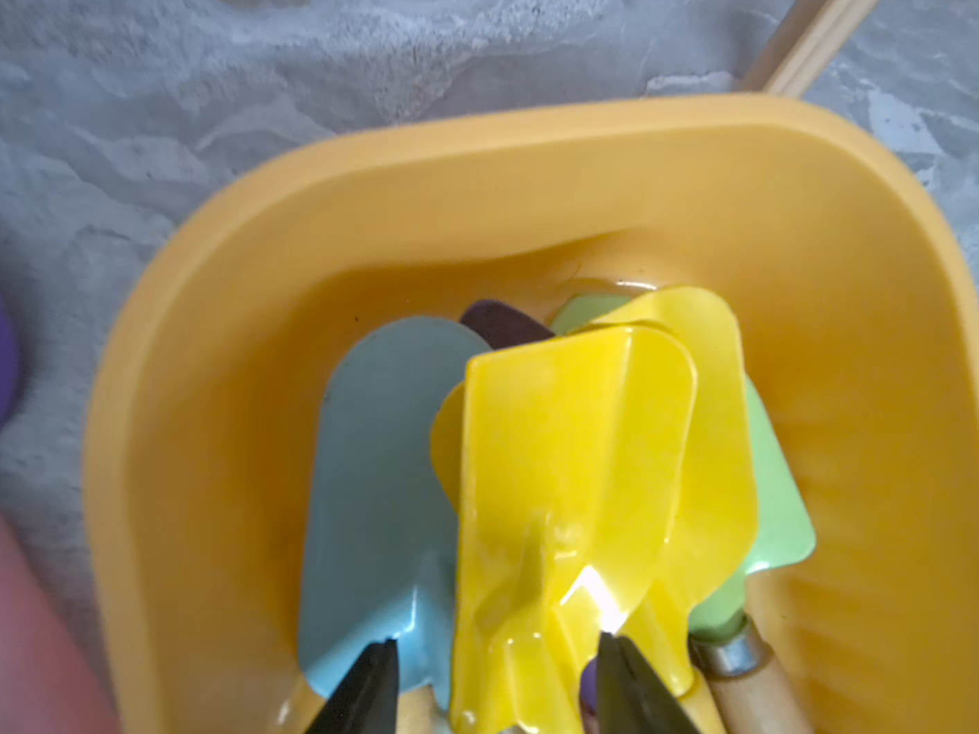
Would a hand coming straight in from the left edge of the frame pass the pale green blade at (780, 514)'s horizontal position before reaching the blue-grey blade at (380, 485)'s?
no

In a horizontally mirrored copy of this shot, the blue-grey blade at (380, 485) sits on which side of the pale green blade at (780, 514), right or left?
right

